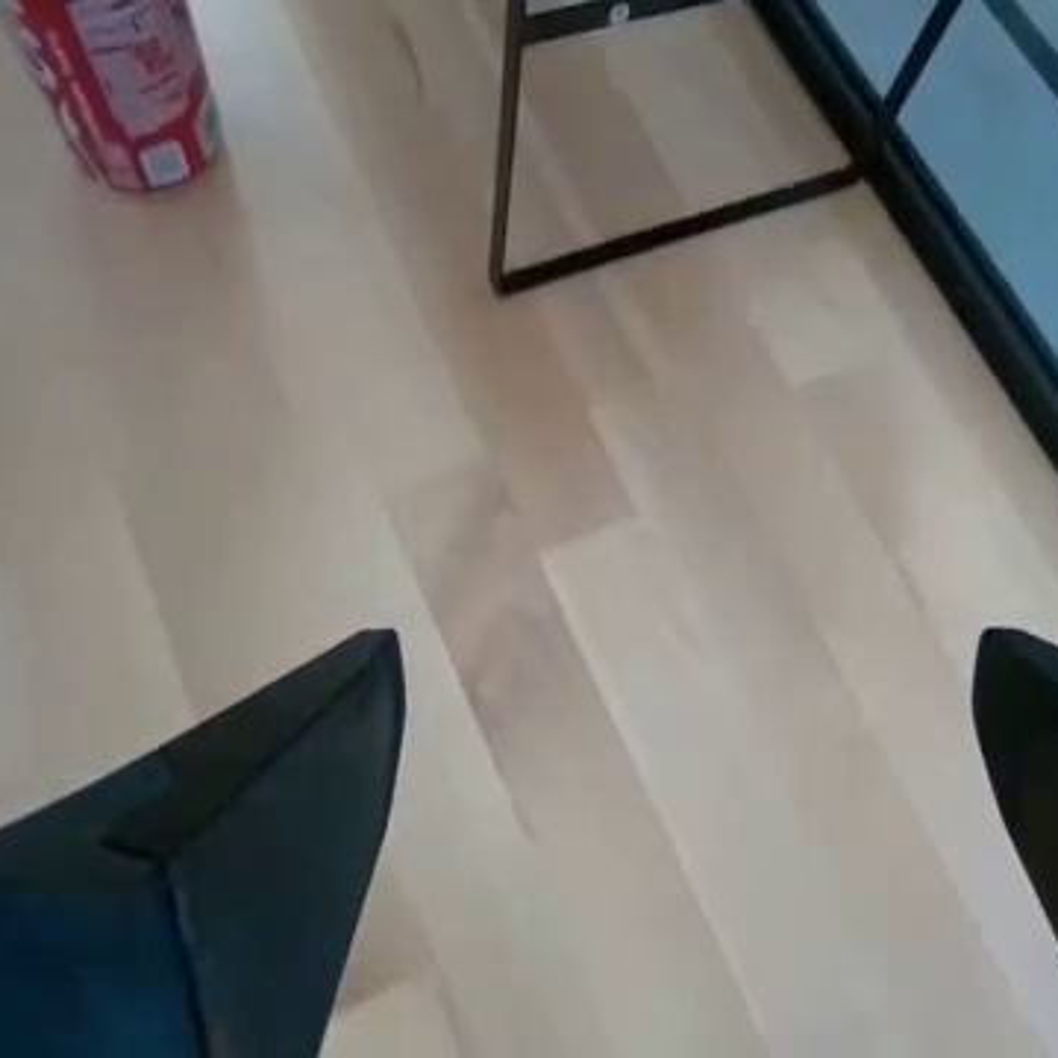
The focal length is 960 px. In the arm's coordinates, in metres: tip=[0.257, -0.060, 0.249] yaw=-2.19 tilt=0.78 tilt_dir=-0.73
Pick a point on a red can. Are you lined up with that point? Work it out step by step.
Red can: pixel (113, 48)
Going straight down, the gripper lands at: (553, 873)
Offset right in the picture ≈ -0.176 m
Offset up in the picture ≈ 0.274 m
Picture right, in the arm's axes = (cos(yaw), sin(yaw)) = (cos(-2.19), sin(-2.19)) = (-0.580, -0.814)
Picture up, in the arm's axes = (-sin(yaw), cos(yaw)) = (0.814, -0.580)
Move = offset right × picture right + offset up × picture up = -0.176 × (-0.580, -0.814) + 0.274 × (0.814, -0.580) = (0.325, -0.016) m
Goal = tip + move = (0.257, -0.060) + (0.325, -0.016) = (0.582, -0.076) m
Distance to move = √(0.325² + (-0.016)²) = 0.325 m
Lined up (within 0.02 m)? 0.325 ≥ 0.02, so no
